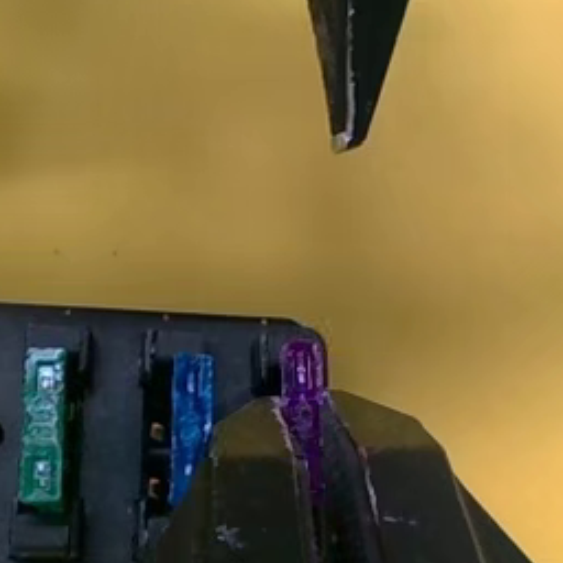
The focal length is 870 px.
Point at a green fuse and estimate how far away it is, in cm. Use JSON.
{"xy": [42, 383], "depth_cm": 10.6}
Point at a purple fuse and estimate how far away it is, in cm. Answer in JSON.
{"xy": [302, 357], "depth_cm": 11.2}
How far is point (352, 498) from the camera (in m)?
0.076
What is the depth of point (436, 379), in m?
0.143
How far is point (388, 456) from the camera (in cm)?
7.9
